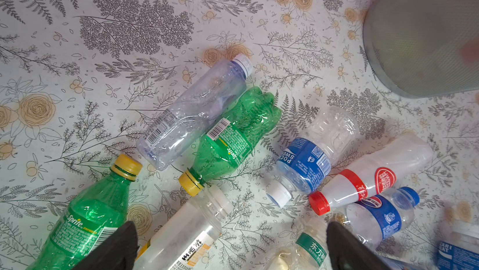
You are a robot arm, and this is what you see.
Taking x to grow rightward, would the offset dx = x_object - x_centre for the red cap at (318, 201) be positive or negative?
positive
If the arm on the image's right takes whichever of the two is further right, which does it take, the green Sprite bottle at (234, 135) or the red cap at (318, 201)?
the red cap
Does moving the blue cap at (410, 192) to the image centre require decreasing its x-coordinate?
yes
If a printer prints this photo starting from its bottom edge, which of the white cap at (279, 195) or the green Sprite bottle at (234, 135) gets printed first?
the white cap
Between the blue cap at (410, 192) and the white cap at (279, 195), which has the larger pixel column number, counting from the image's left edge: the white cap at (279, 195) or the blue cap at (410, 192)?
the blue cap
